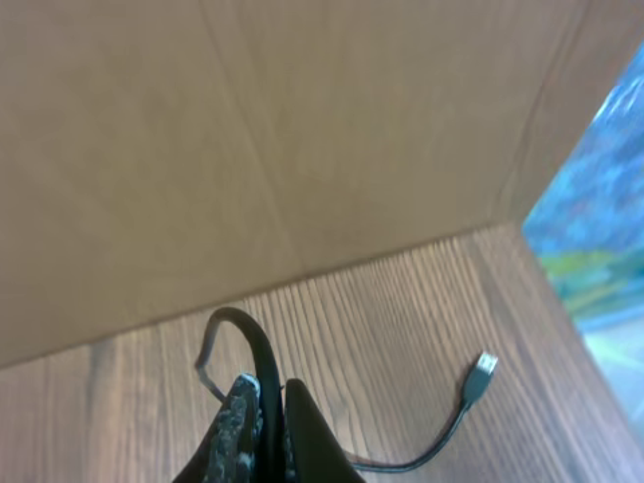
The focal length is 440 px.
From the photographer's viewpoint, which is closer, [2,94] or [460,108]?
[2,94]

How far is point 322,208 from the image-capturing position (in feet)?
1.004

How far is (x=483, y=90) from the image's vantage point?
0.818ft

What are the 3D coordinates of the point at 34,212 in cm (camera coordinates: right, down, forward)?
(-15.6, -1.6, 22.1)

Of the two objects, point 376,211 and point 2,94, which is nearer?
point 2,94

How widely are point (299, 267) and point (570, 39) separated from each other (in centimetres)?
24.5

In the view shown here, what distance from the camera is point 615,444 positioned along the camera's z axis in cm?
32.7

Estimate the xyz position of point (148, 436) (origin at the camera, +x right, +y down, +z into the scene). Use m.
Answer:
(-0.151, 0.170, 0.365)

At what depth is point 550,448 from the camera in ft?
1.085

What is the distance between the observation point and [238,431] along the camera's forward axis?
67mm

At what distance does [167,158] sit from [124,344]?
25.7cm

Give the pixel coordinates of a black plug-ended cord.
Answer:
[482, 368]

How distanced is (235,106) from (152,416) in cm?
29.7

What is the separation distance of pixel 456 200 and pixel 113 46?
276 millimetres

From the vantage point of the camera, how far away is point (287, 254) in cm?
35.2

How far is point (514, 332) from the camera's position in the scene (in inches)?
14.51

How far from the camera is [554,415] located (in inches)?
13.37

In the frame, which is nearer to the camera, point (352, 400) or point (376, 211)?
point (376, 211)
